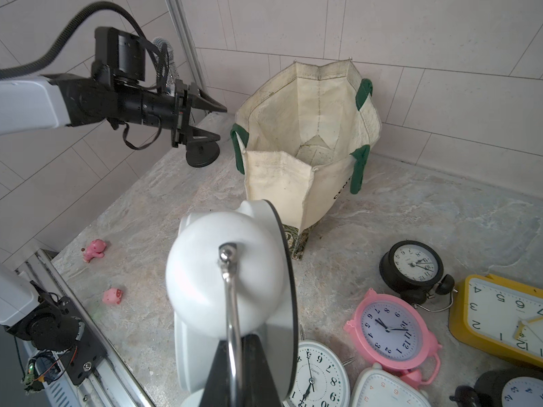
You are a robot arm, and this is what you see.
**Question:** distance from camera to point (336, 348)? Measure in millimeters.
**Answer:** 407 millimeters

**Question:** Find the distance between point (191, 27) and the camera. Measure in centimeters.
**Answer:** 74.8 centimeters

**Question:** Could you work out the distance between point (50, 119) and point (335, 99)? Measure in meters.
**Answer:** 0.513 meters

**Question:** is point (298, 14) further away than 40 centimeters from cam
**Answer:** yes

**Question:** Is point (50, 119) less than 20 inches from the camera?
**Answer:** yes

